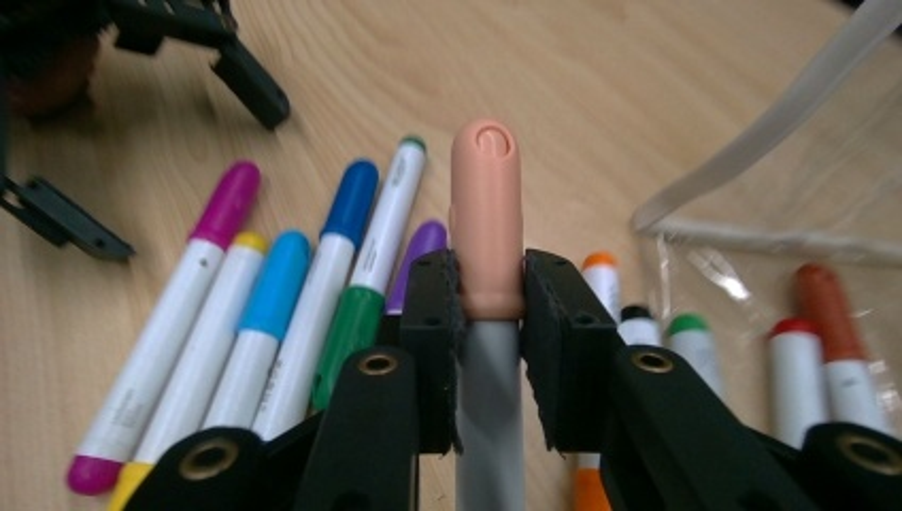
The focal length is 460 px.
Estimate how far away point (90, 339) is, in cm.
17.1
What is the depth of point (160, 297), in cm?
17.1
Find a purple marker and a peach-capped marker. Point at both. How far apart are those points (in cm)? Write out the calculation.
Purple marker: at (111, 441), depth ~ 14.1 cm
Peach-capped marker: at (486, 216), depth ~ 9.7 cm
Offset in the image plane ~ 12.9 cm
Depth offset = 14.1 - 9.7 = 4.4 cm
Straight-line distance = sqrt(offset in the image plane**2 + depth offset**2) = sqrt(12.9**2 + 4.4**2) = 13.6 cm
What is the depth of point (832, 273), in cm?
19.8
